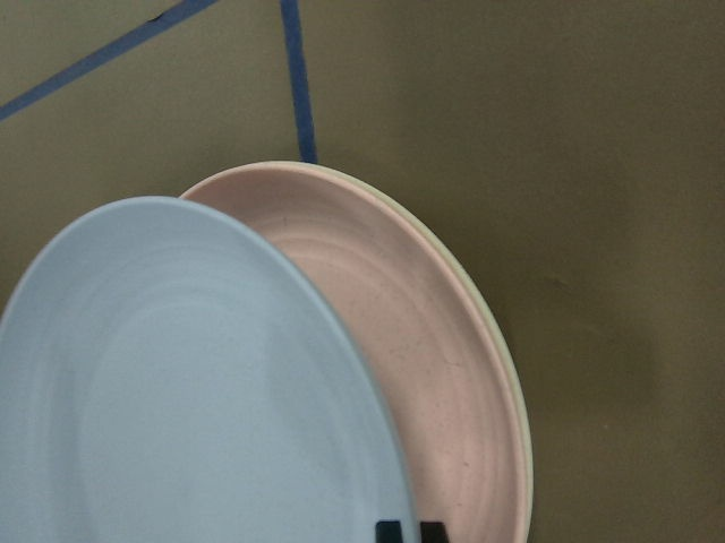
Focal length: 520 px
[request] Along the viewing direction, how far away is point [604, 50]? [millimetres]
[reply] 177 mm
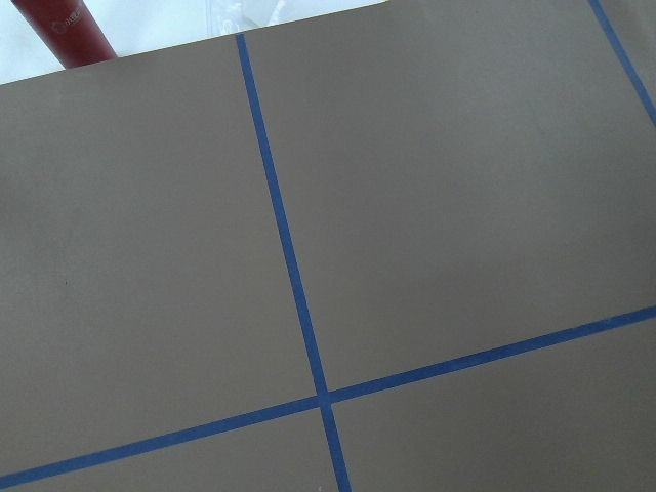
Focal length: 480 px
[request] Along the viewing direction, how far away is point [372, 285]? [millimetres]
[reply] 440 mm
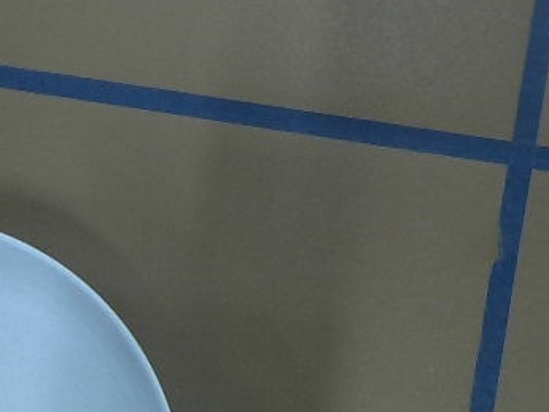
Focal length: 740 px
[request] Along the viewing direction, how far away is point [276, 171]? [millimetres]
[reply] 312 mm
